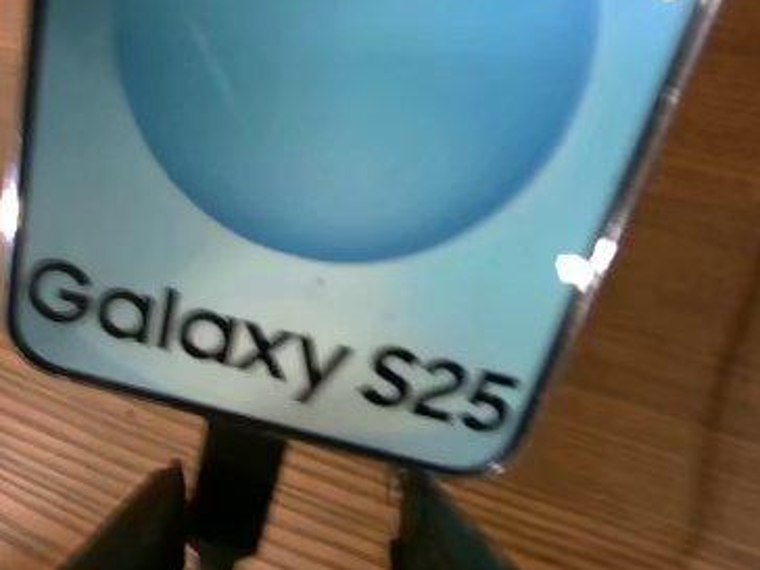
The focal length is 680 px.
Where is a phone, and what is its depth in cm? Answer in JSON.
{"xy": [358, 65], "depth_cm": 7.2}
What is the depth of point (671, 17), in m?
0.067
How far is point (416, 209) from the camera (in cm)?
7.6
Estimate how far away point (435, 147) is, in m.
0.074
